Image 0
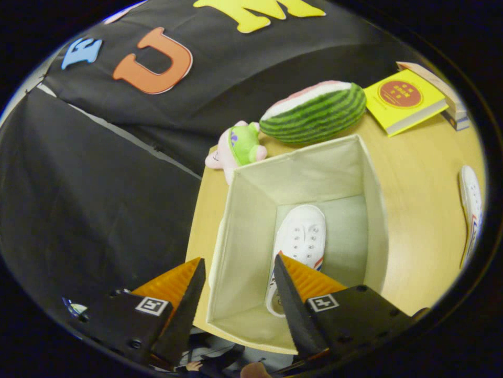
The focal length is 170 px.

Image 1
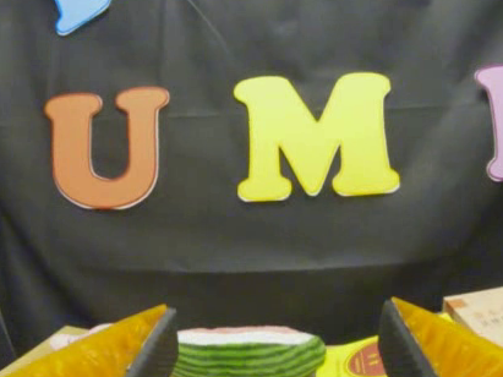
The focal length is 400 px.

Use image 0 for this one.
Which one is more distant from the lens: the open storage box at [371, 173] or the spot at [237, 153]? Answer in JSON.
{"result": "spot at [237, 153]"}
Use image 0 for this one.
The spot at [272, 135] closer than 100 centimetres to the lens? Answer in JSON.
{"result": true}
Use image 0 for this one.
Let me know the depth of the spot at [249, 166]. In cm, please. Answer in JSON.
{"result_cm": 25.1}
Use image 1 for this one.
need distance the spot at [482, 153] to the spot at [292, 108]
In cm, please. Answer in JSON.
{"result_cm": 46.8}
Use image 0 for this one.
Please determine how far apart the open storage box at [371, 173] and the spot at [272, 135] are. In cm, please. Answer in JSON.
{"result_cm": 32.2}
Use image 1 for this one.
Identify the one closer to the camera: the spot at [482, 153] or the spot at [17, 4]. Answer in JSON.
{"result": "spot at [482, 153]"}
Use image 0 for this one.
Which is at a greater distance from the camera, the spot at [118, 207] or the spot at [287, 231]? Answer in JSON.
{"result": "spot at [118, 207]"}
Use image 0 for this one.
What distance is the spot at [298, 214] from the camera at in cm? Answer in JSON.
{"result_cm": 29.8}
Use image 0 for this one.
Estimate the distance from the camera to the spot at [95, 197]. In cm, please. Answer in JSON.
{"result_cm": 54.9}
